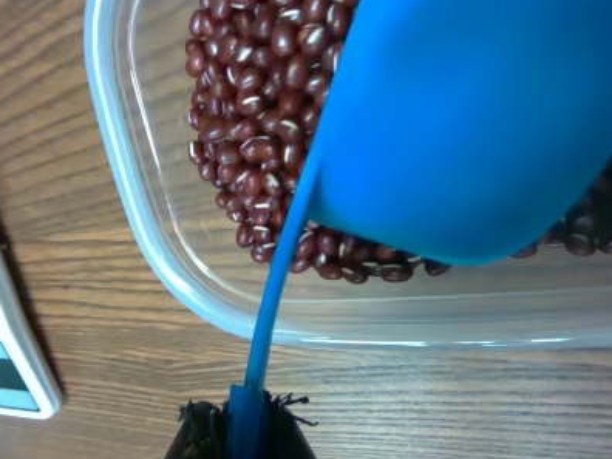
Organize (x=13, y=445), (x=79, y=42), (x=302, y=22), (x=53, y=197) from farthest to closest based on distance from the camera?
1. (x=13, y=445)
2. (x=53, y=197)
3. (x=79, y=42)
4. (x=302, y=22)

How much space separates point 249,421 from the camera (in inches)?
3.05

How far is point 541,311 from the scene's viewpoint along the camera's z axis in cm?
11.6

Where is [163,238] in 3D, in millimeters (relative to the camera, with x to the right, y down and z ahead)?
(-40, 3, 137)

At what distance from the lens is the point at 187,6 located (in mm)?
187

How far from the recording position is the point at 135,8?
0.12 metres

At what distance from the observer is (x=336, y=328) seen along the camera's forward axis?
0.427 ft

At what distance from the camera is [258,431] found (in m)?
0.08

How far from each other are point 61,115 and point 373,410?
0.633 feet

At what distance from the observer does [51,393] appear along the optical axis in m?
0.27

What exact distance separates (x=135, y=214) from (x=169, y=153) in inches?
3.22

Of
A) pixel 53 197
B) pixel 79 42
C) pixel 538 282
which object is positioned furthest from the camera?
pixel 53 197

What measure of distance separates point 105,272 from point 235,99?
14.2 centimetres

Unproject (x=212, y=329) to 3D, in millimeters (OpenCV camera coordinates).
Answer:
(-45, 48, 234)

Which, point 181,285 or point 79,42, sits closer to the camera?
point 181,285

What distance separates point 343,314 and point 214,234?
0.10 metres

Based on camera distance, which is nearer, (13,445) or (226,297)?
(226,297)

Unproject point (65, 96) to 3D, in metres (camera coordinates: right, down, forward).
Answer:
(-0.108, -0.060, 0.216)

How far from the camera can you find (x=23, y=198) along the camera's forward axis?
0.24 metres

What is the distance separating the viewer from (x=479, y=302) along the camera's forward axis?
0.12m

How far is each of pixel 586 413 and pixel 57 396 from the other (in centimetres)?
26.4

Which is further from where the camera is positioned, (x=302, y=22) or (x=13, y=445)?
(x=13, y=445)

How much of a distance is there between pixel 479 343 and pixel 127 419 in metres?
0.23
